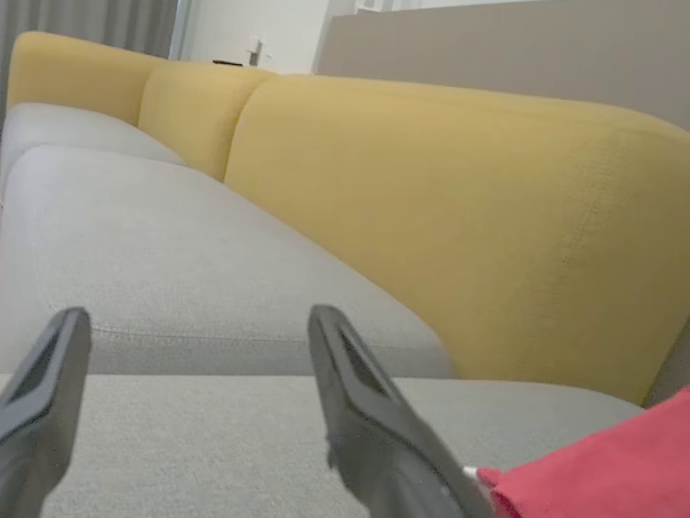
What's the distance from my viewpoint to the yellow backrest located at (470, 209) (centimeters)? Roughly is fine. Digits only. 88
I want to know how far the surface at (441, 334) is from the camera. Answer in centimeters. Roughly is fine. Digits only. 87
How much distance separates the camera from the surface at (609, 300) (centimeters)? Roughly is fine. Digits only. 81
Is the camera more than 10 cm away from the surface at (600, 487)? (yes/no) yes
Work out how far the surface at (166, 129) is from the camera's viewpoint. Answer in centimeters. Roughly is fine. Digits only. 213
